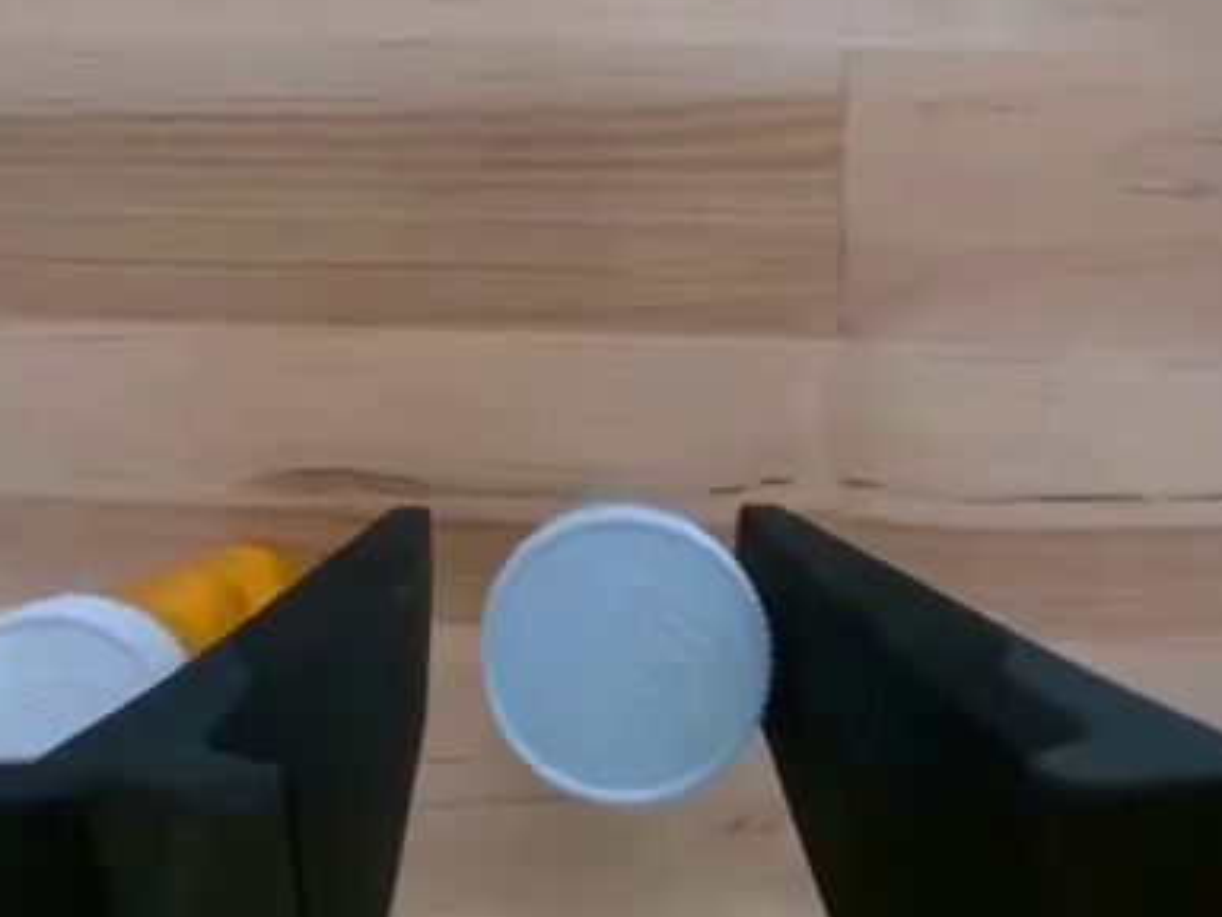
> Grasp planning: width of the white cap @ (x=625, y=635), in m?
Probably around 0.024 m.
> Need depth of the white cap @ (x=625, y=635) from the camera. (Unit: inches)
Maybe 3.4 in.
